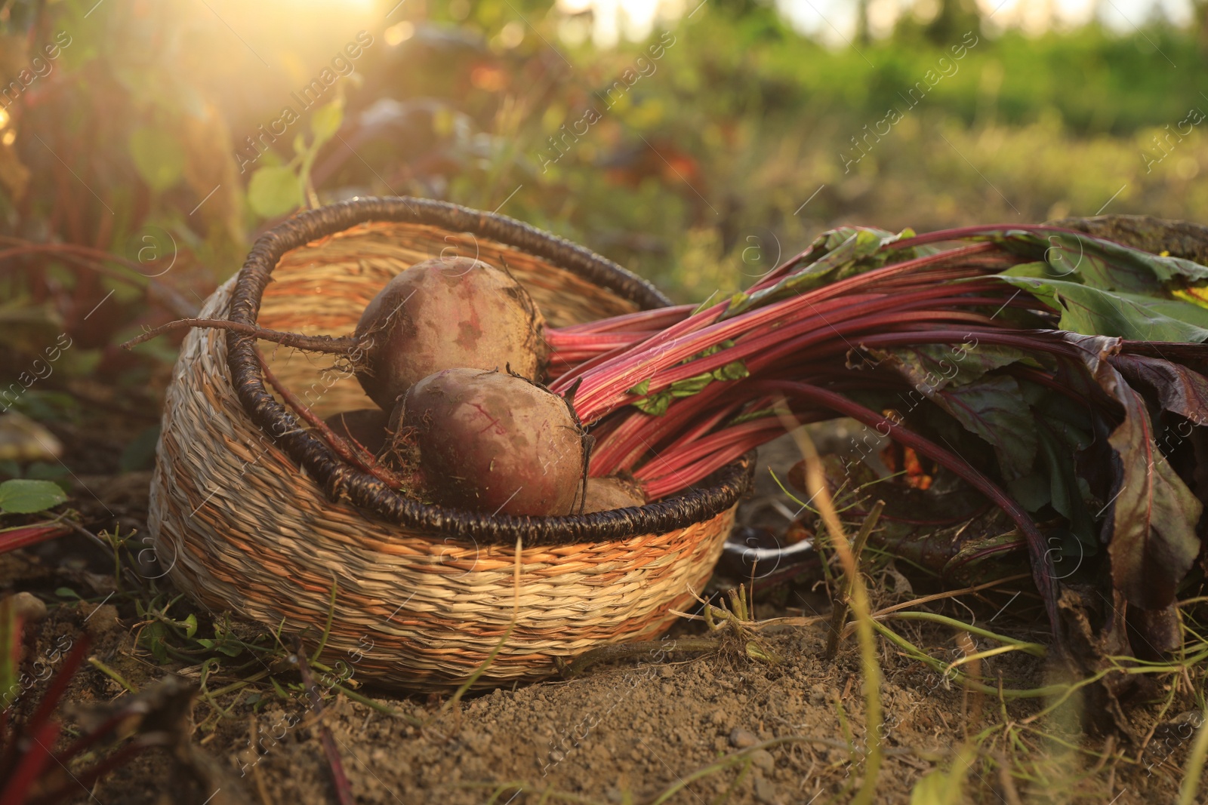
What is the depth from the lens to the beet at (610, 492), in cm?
79.6
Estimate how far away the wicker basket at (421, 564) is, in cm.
72.4
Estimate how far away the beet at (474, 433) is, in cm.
74.9
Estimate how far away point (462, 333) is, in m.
0.800
